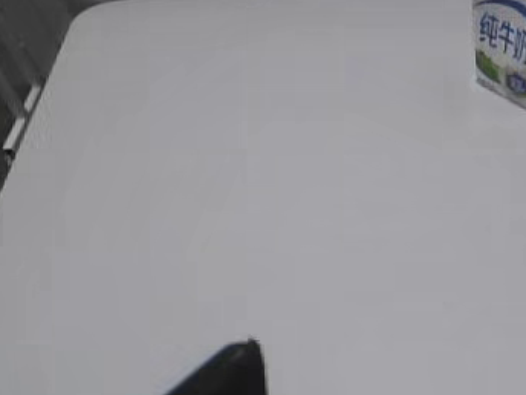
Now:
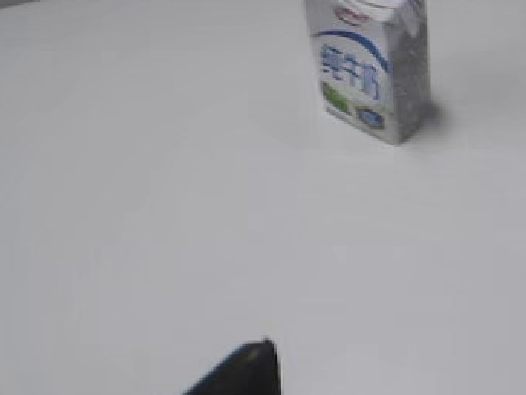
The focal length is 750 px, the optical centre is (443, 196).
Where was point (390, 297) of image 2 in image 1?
[519, 229]
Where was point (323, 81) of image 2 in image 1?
[479, 50]
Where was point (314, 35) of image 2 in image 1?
[476, 5]
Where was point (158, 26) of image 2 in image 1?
[341, 12]
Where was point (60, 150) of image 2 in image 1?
[251, 94]
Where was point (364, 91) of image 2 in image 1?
[516, 56]
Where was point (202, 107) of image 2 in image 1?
[370, 73]
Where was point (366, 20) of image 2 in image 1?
out of view
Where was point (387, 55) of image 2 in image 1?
out of view
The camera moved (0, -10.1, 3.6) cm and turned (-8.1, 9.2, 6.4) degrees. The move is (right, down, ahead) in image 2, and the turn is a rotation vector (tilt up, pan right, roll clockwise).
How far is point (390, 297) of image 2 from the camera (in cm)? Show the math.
Same point in image 1: (519, 229)
Lens distortion: small
Corrected for the turn = (519, 229) rotated by (8.1, -9.2, -6.4) degrees = (396, 121)
Disparity in y = 121 − 297 = -176 px
Pixels from centre = 121 − 196 = -75 px
Depth = (focal length × move down − pixels from centre × move ahead) ÷ disparity = (750 × (-10.1) − (-75) × 3.6) ÷ (-176) = (-7575 − (-270)) ÷ (-176) = -7305 ÷ (-176) = 41.5 cm
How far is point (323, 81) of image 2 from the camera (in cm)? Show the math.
Same point in image 1: (479, 50)
Lens distortion: small
Corrected for the turn = (479, 50) rotated by (8.1, -9.2, -6.4) degrees = (334, -62)
Disparity in y = -62 − 81 = -143 px
Pixels from centre = -62 − 196 = -258 px
Depth = (focal length × move down − pixels from centre × move ahead) ÷ disparity = (750 × (-10.1) − (-258) × 3.6) ÷ (-143) = (-7575 − (-928.8)) ÷ (-143) = -6646.2 ÷ (-143) = 46.5 cm
